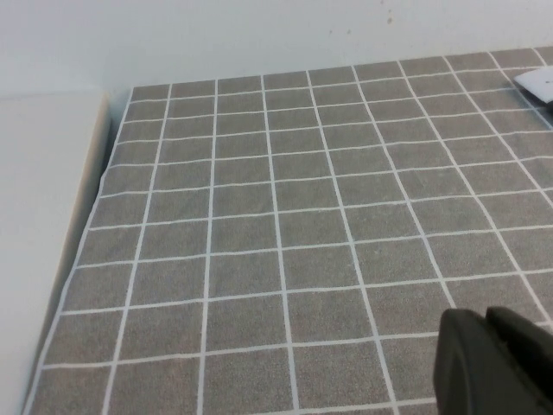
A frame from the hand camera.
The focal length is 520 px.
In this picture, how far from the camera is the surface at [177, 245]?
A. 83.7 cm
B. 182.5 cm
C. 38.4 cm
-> C
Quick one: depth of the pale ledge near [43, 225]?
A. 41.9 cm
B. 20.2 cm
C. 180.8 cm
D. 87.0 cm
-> A
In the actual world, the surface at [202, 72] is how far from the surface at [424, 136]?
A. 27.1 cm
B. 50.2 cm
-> A
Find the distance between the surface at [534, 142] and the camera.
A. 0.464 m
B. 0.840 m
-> A
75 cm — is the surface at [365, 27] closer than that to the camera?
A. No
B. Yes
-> B
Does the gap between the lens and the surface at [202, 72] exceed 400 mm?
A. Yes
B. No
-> A
